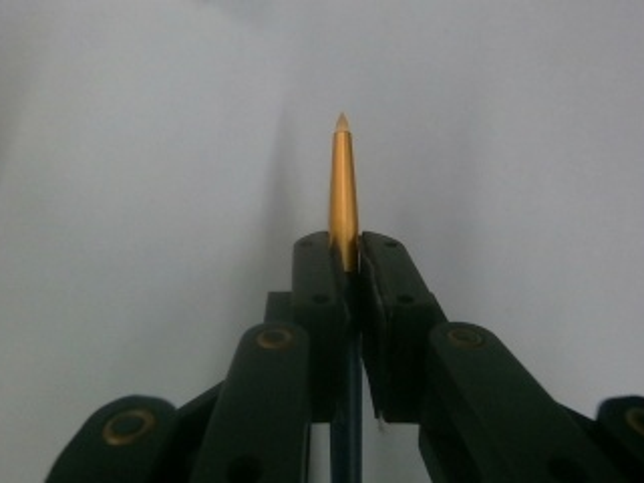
Depth estimate for the point at (397, 367), please.
7.6 cm
What's the distance to the point at (584, 355) from the camera position?
14.0 cm
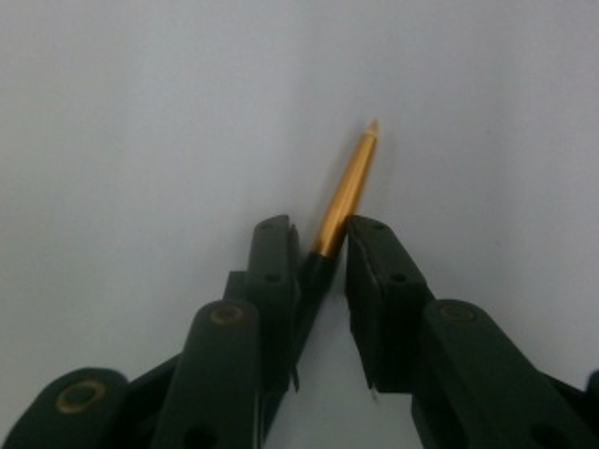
Depth estimate for the thin gold pen-like stick at (347, 193), please.
10.9 cm
What's the distance to the point at (336, 66) from the camera position?
11.6 cm
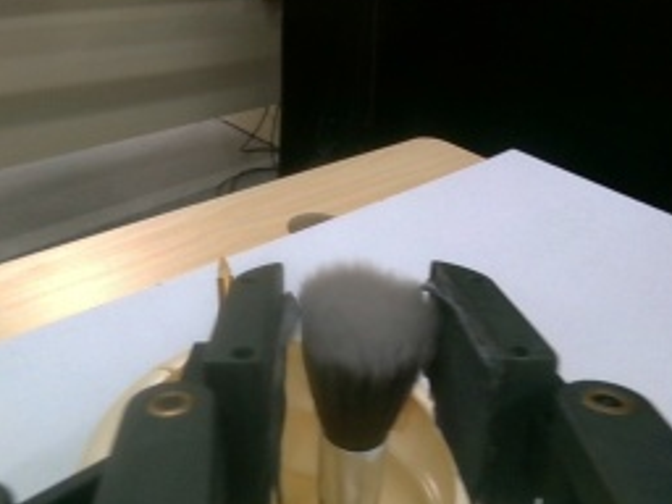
Depth estimate for the makeup brush at (360, 355), please.
9.2 cm
What's the distance to the point at (101, 59) from the camera position?
139.3 cm
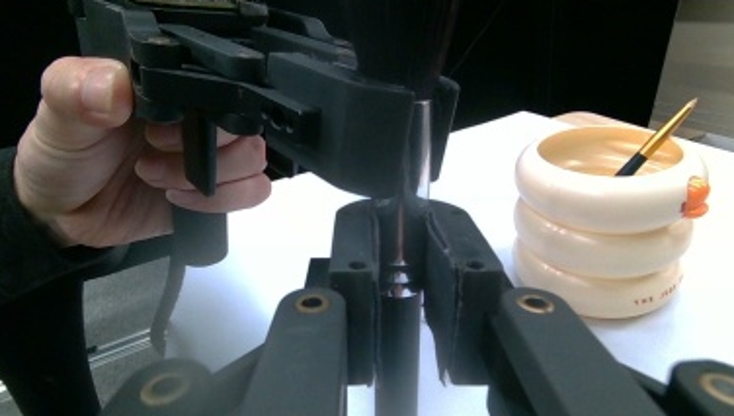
Depth estimate for the gold-tipped pencil at (656, 137), please.
25.7 cm
What's the distance to the point at (731, 149) from the camera position?
130.1 cm
